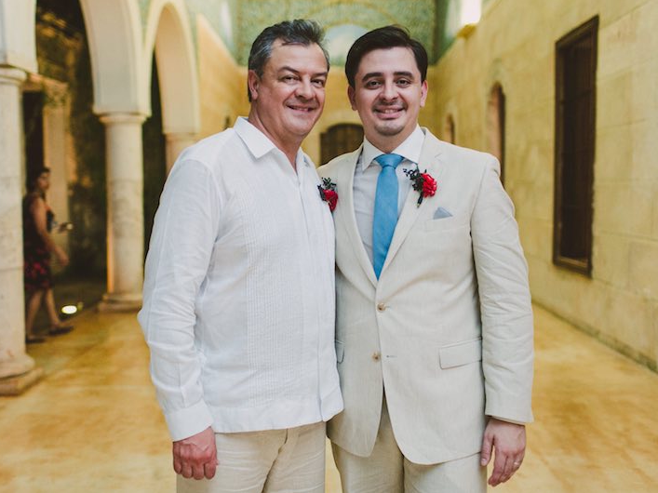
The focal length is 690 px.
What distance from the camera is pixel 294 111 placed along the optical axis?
1.82 metres

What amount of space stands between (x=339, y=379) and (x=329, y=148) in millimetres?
16413

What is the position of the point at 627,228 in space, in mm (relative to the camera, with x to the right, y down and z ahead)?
(2409, -146, 5493)

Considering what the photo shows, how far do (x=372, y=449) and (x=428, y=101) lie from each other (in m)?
16.0

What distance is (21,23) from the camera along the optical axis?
460 cm

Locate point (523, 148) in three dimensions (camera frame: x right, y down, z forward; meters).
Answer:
(2.44, -1.23, 8.56)

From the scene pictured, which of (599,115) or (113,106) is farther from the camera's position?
(113,106)

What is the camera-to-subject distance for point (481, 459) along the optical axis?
6.05 ft

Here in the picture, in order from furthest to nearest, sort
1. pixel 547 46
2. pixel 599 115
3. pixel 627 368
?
1. pixel 547 46
2. pixel 599 115
3. pixel 627 368

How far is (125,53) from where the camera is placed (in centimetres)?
732

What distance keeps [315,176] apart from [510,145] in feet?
25.4

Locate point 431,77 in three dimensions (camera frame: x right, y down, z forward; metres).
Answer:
(2.57, -4.24, 17.17)

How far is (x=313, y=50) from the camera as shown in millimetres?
1821

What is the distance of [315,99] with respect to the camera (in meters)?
1.84

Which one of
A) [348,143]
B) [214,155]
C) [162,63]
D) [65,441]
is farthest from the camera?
[348,143]

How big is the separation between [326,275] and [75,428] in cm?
281

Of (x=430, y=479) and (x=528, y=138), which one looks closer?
(x=430, y=479)

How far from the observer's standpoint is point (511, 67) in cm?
918

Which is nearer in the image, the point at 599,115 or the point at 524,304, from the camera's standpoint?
the point at 524,304

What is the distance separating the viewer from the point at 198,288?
169 cm

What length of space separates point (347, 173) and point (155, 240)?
1.93 ft

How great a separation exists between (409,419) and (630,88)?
456 centimetres

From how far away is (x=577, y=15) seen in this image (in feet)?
21.7
